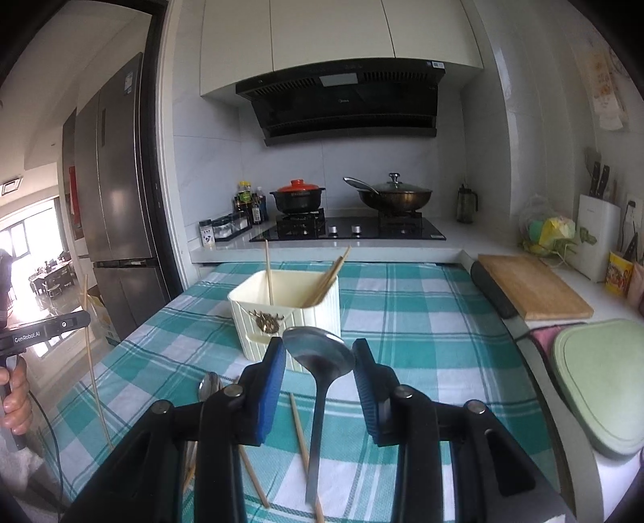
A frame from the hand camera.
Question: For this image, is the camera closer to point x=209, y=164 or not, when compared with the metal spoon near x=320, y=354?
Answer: No.

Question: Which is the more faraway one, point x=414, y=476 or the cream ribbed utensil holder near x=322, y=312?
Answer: The cream ribbed utensil holder near x=322, y=312 is deeper.

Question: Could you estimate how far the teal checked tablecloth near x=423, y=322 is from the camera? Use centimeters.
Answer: Maybe 46.8 centimeters.

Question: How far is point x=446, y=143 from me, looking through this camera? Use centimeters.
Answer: 101.6 centimeters.

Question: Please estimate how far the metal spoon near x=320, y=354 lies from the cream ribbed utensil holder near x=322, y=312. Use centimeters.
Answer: It comes to 22.9 centimeters.

